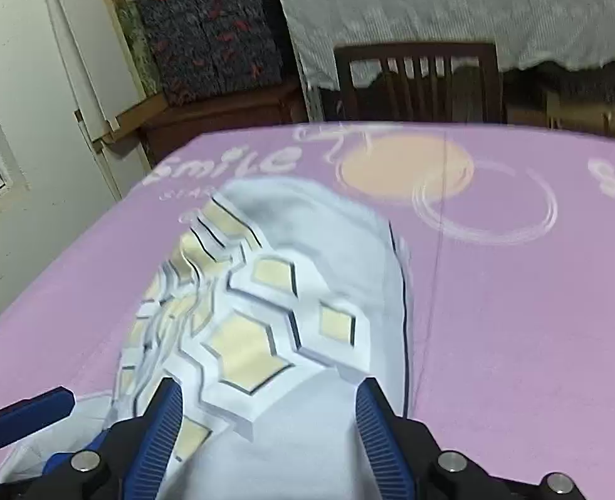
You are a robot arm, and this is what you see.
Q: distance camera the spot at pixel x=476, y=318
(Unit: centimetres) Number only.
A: 23.7
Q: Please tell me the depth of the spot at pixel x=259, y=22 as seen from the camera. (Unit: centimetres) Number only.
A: 109.1
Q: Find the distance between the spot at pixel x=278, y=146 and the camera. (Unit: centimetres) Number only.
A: 52.8
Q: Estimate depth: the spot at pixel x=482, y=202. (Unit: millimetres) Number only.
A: 350
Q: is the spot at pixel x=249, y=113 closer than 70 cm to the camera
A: no
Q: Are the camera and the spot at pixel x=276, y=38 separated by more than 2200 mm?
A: no
